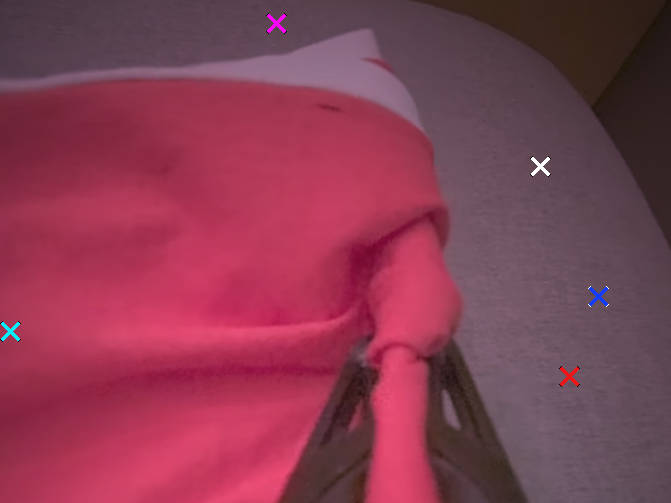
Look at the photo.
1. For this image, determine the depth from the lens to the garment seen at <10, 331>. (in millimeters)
146mm
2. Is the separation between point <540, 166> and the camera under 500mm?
yes
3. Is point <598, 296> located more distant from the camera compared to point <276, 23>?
no
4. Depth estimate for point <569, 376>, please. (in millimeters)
209mm
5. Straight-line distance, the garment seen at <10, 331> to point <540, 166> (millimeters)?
226mm
